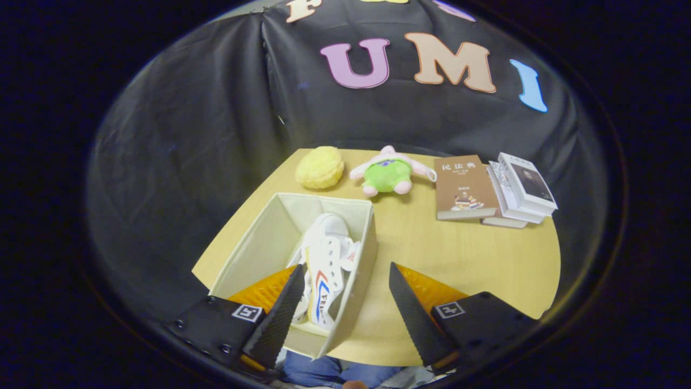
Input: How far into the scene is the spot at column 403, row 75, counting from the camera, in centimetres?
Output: 52.1 cm
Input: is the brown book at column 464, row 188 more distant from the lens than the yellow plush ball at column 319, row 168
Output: No
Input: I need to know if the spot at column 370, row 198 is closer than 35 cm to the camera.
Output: No
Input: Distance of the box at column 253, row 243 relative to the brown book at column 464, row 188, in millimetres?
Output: 523 mm
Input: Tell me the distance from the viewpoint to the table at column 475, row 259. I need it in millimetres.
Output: 317 mm
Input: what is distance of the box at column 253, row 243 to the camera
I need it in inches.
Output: 10.6 in
